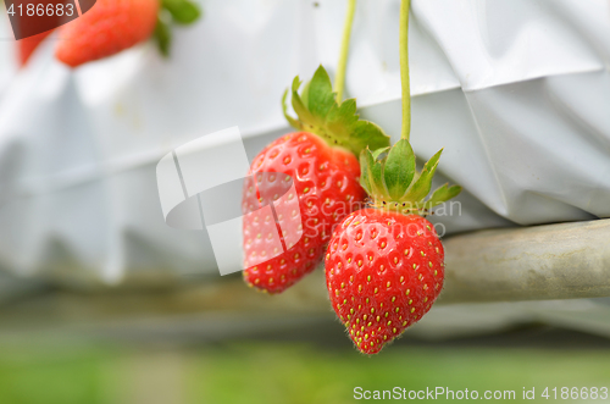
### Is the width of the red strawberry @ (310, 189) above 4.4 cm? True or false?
false

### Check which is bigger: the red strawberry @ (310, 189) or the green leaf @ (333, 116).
red strawberry

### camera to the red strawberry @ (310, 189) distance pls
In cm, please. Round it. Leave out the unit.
17

